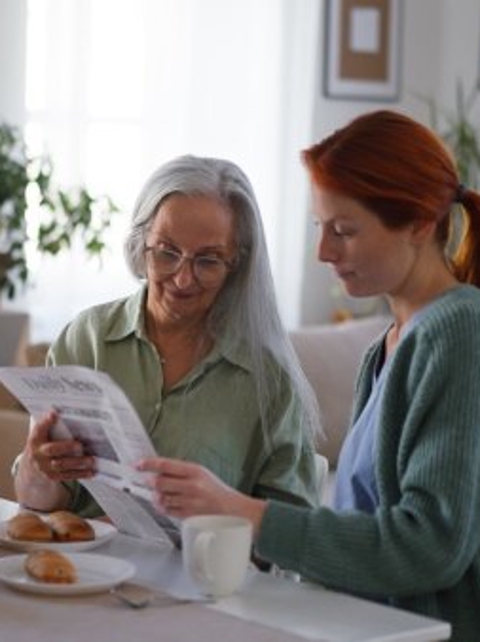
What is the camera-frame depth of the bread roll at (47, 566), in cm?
166.7
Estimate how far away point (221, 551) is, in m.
1.62
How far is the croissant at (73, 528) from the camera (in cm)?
188.6
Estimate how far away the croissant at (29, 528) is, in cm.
188.3
